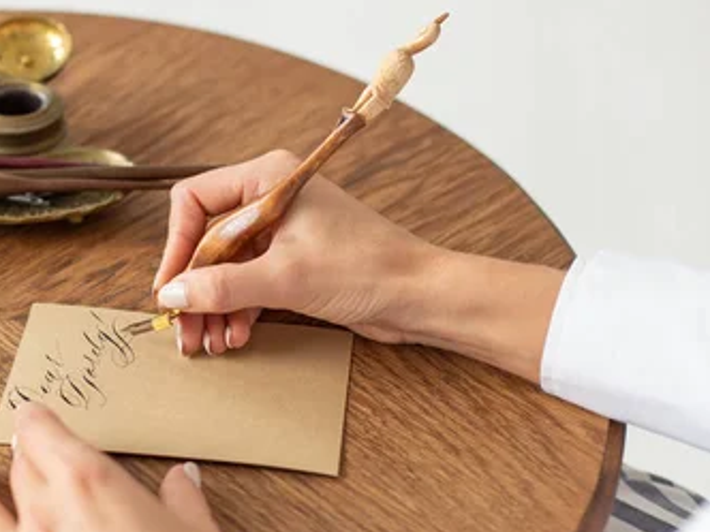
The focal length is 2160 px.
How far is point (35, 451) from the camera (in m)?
0.905
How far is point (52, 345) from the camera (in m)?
1.012
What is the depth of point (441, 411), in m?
0.974
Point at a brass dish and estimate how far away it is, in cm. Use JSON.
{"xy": [33, 210], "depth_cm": 107.9}
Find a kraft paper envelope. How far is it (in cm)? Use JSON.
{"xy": [182, 389], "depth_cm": 98.4}
